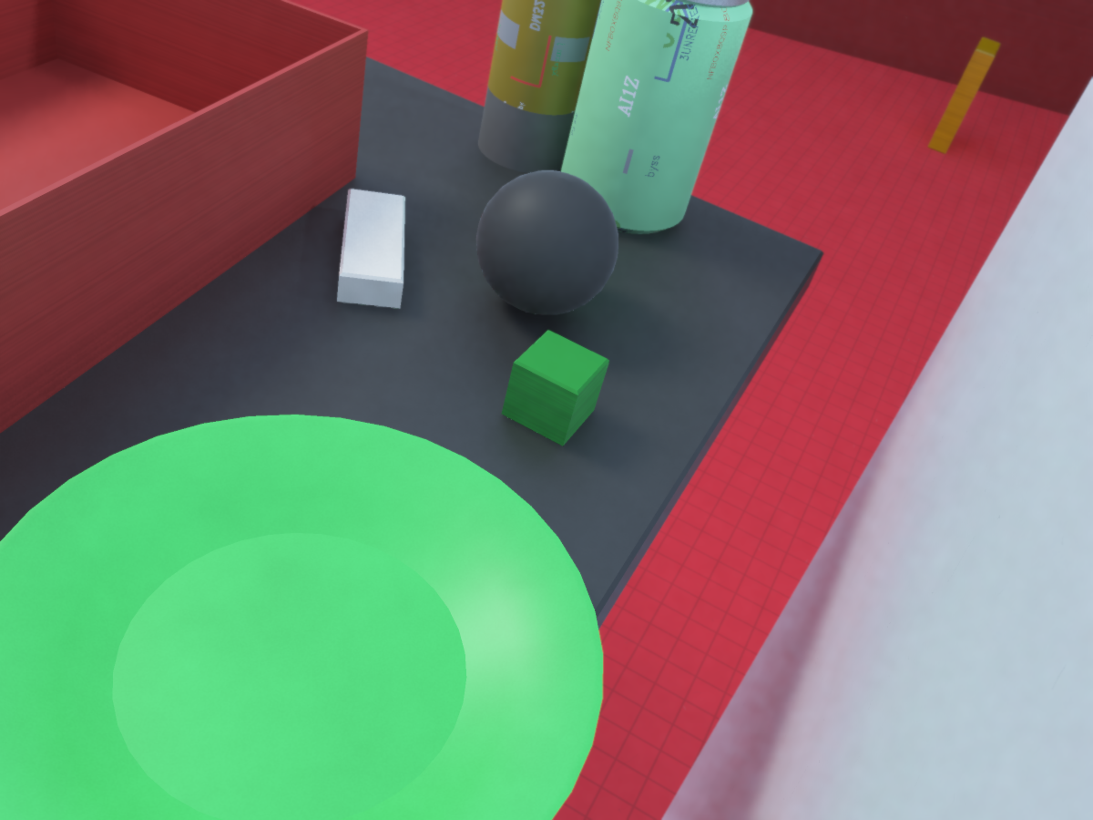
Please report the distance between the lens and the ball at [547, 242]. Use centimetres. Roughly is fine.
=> 46
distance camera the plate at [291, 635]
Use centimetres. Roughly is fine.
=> 33
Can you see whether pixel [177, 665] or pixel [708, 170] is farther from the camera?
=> pixel [708, 170]
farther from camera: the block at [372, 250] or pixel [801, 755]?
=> block at [372, 250]
